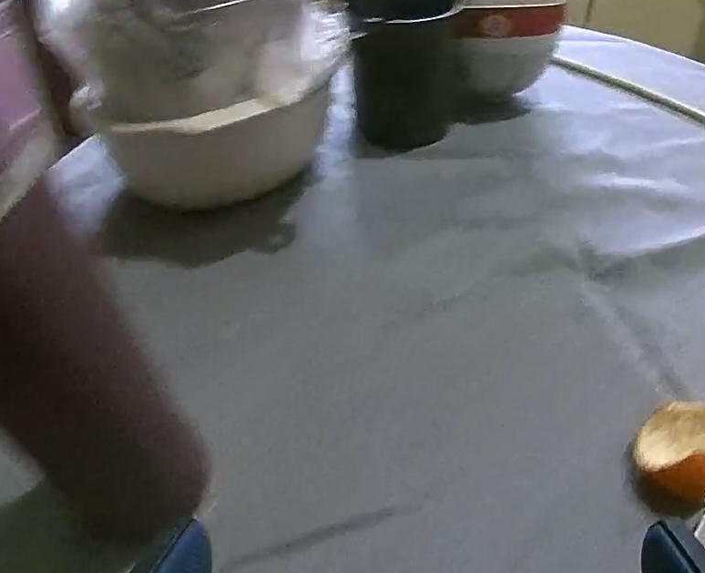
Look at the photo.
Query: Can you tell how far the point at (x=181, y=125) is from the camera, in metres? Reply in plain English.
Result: Relative to the camera, the point at (x=181, y=125) sits at a depth of 0.282 metres.
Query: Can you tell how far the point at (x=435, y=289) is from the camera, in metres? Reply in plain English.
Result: Relative to the camera, the point at (x=435, y=289) sits at a depth of 0.299 metres.
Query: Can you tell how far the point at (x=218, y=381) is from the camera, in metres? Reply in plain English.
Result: Relative to the camera, the point at (x=218, y=381) sits at a depth of 0.268 metres.
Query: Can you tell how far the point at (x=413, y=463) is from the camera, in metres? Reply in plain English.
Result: Relative to the camera, the point at (x=413, y=463) sits at a depth of 0.232 metres.
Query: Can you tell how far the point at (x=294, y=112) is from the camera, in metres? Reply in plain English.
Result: Relative to the camera, the point at (x=294, y=112) sits at a depth of 0.311 metres.
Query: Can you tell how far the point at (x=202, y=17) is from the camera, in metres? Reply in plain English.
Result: Relative to the camera, the point at (x=202, y=17) sits at a depth of 0.264 metres.
